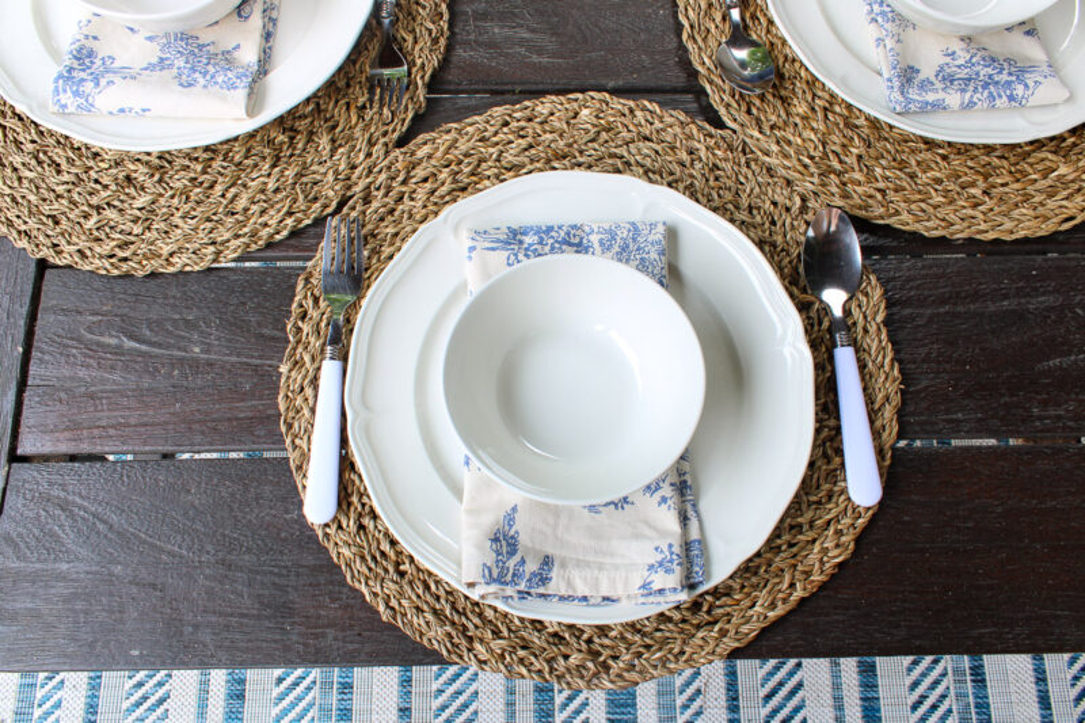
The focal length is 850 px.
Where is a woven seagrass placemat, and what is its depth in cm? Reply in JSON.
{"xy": [708, 186], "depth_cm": 59.0}
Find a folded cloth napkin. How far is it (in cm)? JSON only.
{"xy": [578, 535], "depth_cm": 51.2}
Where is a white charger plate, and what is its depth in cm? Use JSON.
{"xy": [707, 293], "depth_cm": 54.6}
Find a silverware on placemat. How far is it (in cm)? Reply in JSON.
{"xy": [332, 365], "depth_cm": 54.8}
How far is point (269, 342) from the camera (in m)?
0.583
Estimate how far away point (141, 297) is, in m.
0.589
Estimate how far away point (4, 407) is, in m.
0.576
